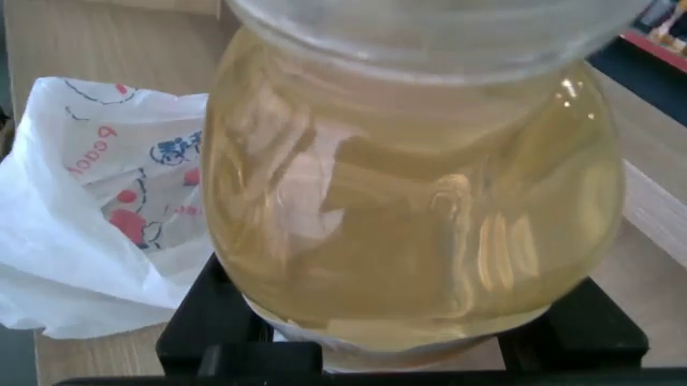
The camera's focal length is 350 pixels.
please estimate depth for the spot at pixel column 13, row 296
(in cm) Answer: 26.0
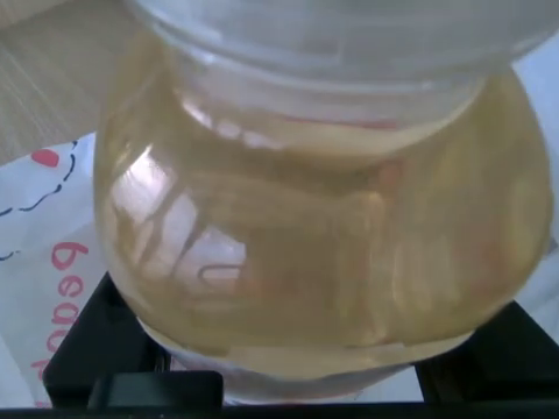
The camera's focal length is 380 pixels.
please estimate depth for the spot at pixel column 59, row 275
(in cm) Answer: 17.0
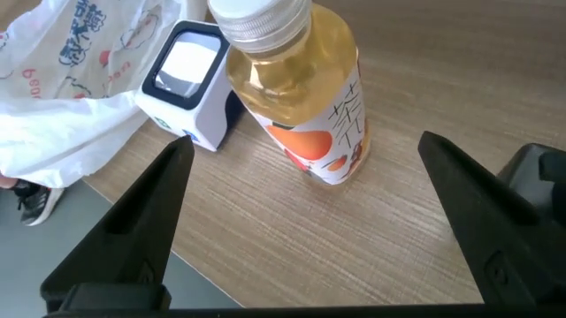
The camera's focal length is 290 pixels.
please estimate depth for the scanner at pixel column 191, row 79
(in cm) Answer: 28.1
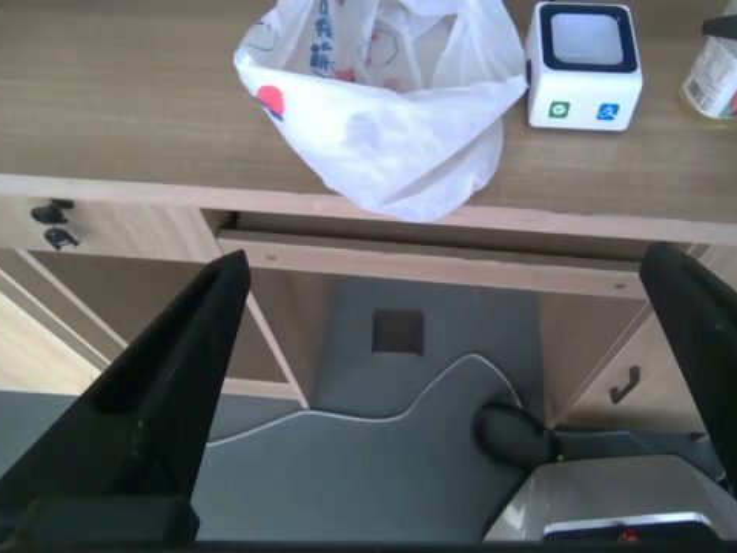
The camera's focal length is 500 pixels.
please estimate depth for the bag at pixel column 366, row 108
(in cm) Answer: 39.5
